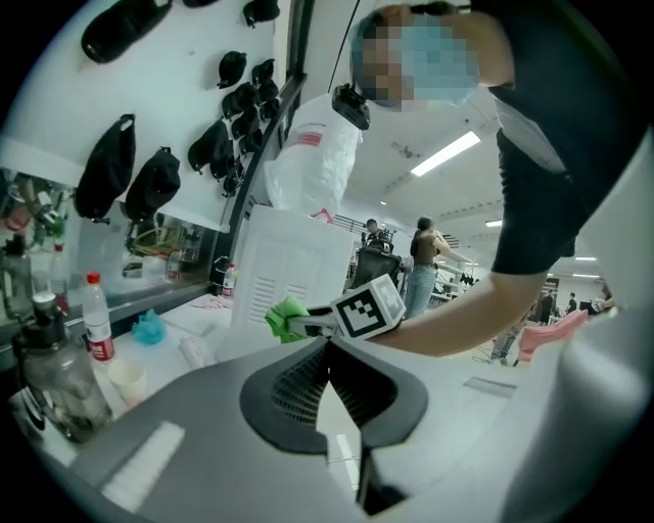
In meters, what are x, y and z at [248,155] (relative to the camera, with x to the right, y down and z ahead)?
(-0.551, -0.743, 0.885)

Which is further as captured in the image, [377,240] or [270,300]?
[377,240]

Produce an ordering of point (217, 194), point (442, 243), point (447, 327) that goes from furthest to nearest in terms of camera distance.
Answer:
point (442, 243) > point (217, 194) > point (447, 327)

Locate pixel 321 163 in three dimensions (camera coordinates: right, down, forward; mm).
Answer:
(-18, -286, 407)

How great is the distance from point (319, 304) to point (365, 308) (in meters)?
0.230

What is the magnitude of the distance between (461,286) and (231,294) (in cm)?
504.9

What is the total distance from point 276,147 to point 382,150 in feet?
6.265

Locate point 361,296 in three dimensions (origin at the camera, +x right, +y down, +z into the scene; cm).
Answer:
(4.2, 4.4, 18.6)

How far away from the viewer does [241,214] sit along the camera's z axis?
939mm

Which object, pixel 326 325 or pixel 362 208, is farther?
pixel 362 208

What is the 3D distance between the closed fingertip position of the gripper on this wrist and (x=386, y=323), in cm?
9.1

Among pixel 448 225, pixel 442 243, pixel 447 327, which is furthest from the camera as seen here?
pixel 448 225

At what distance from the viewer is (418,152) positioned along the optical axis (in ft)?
6.589

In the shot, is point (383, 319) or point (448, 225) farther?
point (448, 225)

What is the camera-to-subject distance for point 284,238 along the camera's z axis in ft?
1.208

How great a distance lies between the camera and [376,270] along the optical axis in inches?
63.23

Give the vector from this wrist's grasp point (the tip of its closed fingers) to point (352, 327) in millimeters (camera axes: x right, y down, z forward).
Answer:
(24, 32, 79)

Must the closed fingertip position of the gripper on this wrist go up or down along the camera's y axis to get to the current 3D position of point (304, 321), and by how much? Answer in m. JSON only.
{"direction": "down", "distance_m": 0.047}

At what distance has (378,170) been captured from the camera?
2.817 meters

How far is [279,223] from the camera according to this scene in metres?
0.363

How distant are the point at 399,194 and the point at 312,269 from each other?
3952 mm

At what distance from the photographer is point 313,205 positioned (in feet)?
1.441

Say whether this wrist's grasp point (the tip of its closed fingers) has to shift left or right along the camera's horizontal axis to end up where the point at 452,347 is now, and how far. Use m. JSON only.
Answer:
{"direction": "right", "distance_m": 0.159}

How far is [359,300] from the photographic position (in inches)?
7.37

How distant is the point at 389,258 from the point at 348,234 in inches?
53.26

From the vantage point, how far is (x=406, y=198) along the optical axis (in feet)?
11.584

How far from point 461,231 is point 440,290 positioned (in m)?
2.025
